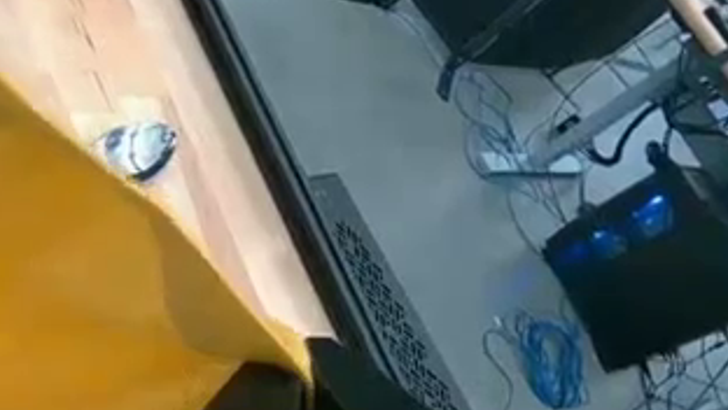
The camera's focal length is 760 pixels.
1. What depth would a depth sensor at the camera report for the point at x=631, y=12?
347 cm
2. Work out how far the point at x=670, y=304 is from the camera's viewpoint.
244 cm
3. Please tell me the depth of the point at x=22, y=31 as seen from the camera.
44 cm
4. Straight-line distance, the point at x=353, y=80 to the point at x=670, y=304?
117 cm
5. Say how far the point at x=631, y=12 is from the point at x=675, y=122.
103 cm
